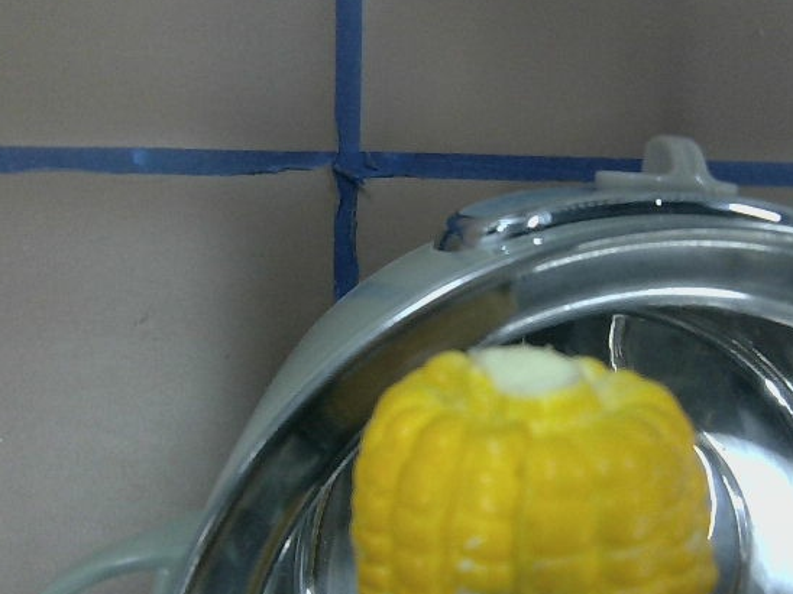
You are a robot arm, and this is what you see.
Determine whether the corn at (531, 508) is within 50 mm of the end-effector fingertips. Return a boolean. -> False
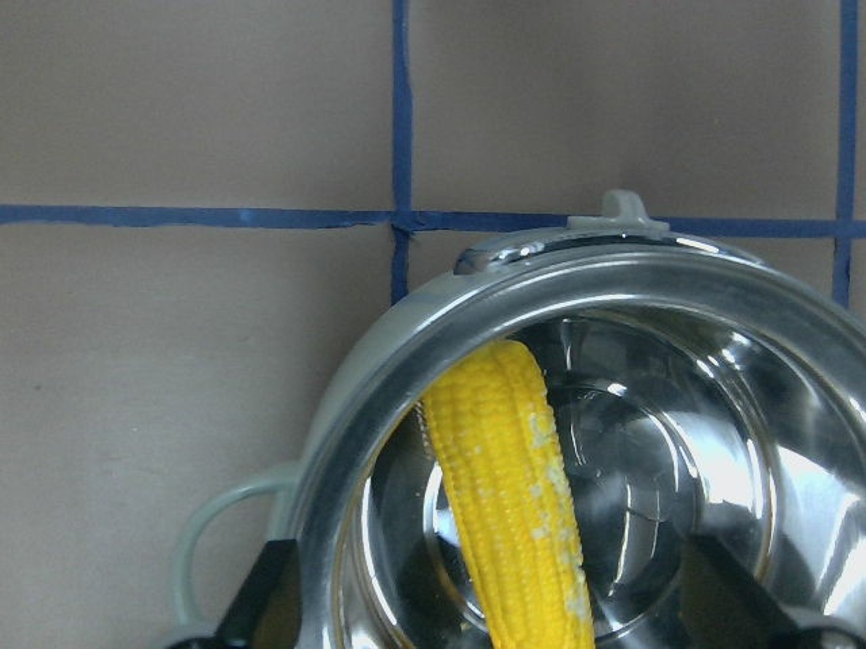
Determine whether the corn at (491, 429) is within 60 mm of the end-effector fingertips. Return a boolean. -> False
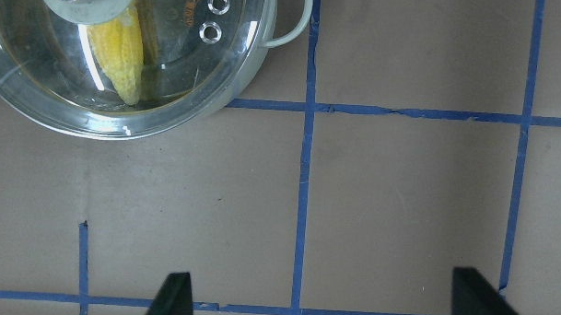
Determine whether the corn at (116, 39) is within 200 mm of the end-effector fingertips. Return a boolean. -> False
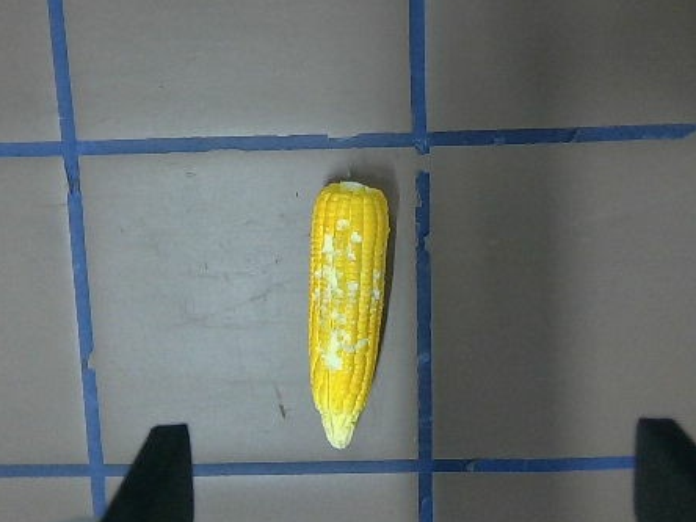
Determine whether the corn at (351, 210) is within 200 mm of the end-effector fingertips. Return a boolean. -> False
